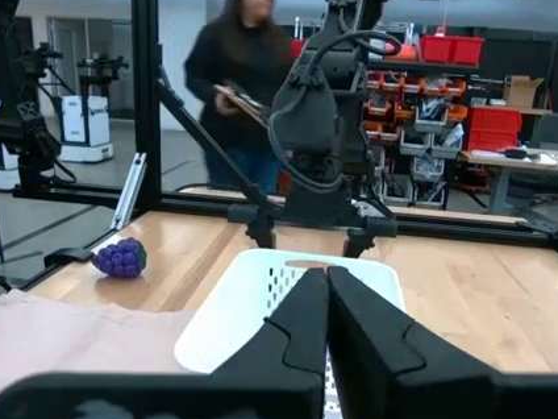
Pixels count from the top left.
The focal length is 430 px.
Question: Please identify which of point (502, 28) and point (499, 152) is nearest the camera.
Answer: Point (499, 152) is closer.

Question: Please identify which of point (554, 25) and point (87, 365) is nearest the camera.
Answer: Point (87, 365) is closer.

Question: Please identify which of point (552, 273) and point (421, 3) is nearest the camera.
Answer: Point (552, 273) is closer.

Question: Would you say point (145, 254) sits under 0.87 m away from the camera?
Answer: Yes.

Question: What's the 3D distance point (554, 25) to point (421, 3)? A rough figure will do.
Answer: Looks like 1.5 m.

